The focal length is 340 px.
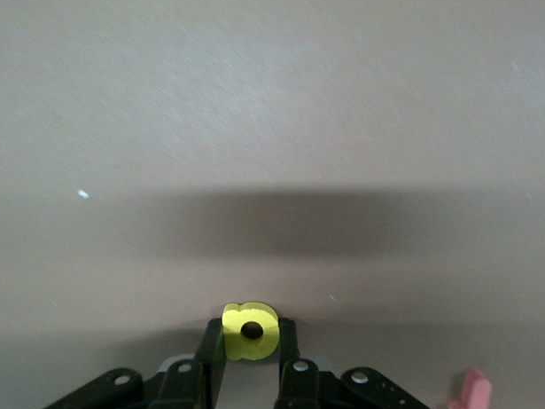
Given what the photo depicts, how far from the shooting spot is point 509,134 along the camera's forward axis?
0.481 ft

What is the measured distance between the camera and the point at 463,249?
0.15 m

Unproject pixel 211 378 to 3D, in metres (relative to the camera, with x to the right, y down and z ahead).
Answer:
(-0.023, 0.065, 0.126)

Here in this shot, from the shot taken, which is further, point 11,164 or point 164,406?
point 11,164

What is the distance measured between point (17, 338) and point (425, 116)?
8.24 inches

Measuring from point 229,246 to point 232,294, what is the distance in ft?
0.07

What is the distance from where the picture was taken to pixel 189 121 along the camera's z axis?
145 mm

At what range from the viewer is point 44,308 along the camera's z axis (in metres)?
0.15

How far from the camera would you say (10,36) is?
5.50 inches

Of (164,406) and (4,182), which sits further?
(4,182)

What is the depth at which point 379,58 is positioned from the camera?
142 millimetres

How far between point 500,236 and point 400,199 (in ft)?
0.16

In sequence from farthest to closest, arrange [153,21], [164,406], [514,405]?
[514,405] > [153,21] > [164,406]

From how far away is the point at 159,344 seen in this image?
0.519 ft

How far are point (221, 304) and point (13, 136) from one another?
0.12m

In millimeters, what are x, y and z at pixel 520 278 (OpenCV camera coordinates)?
(114, 34, 156)

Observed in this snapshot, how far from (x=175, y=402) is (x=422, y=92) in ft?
0.47

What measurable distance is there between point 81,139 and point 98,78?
0.03m

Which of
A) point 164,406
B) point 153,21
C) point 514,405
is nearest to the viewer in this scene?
point 164,406

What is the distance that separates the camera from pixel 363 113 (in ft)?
0.48

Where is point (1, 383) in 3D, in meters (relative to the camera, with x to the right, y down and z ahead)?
(-0.128, 0.085, 0.160)

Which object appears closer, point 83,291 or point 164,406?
point 164,406

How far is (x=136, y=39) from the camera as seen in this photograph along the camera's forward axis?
14.0cm
